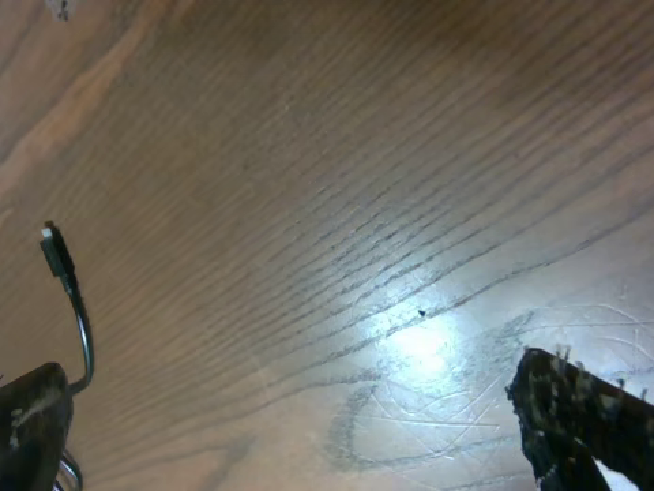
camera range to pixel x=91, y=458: 28.2 centimetres
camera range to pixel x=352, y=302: 20.3 centimetres
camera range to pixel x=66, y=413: 9.0 centimetres
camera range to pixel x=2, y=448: 6.9 centimetres
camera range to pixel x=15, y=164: 21.7 centimetres
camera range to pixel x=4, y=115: 20.9 centimetres
